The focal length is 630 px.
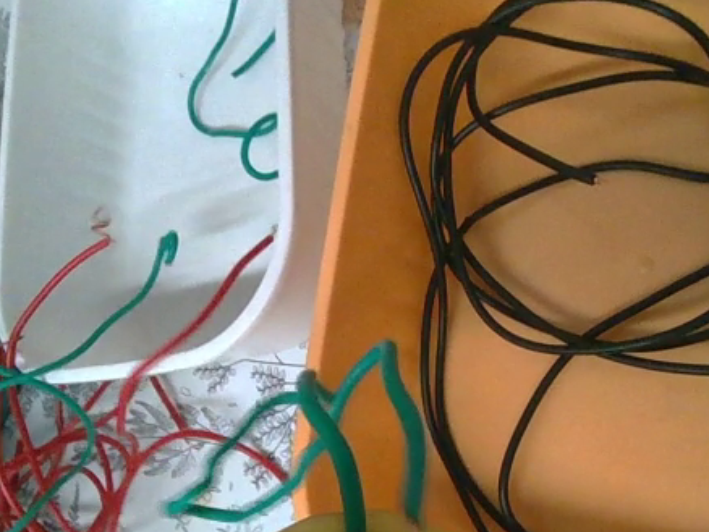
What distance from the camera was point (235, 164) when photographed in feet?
0.997

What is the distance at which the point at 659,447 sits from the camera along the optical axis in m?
0.192

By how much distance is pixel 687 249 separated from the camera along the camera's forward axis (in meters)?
0.199

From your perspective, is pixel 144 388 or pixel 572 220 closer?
pixel 572 220

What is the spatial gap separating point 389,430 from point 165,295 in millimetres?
148

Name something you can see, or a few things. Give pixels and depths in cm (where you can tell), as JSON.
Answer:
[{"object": "short green cable", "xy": [246, 63]}, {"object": "white tub", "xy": [99, 81], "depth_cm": 34.2}, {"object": "orange tub", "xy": [632, 437], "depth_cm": 19.6}]

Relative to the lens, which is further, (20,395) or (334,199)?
(20,395)

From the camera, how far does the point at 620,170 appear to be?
8.43 inches

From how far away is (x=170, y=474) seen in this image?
290 mm

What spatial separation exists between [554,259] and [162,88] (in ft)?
0.751

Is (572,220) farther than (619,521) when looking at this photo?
Yes

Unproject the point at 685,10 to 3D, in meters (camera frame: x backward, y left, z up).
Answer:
(-0.213, -0.109, 0.084)

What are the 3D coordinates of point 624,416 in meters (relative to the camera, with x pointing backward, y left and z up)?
(-0.199, -0.086, -0.048)

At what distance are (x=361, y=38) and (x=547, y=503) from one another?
0.162m

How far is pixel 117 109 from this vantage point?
0.345 m

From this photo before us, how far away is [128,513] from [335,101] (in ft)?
0.708

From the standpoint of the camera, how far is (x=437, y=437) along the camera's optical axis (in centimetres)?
22.5

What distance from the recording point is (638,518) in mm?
191
